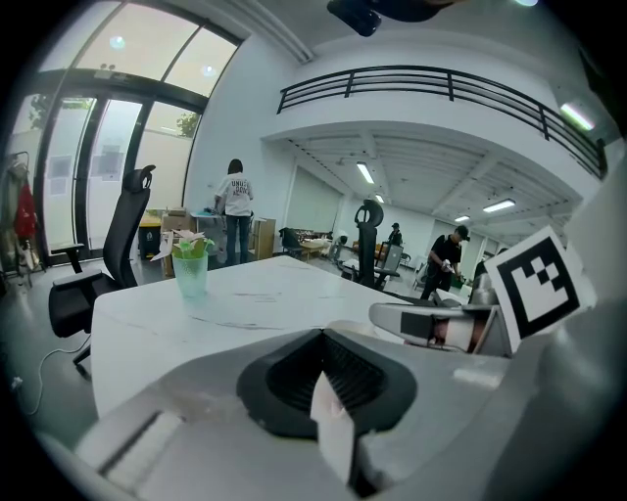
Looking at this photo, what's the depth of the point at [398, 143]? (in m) 1.97 metres.
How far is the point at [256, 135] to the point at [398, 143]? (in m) 2.62 metres.
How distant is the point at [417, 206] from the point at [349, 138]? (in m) 3.70 metres.
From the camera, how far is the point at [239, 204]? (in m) 1.85 metres.
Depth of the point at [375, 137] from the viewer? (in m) 2.04 metres.
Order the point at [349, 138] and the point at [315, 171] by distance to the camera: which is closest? The point at [349, 138].
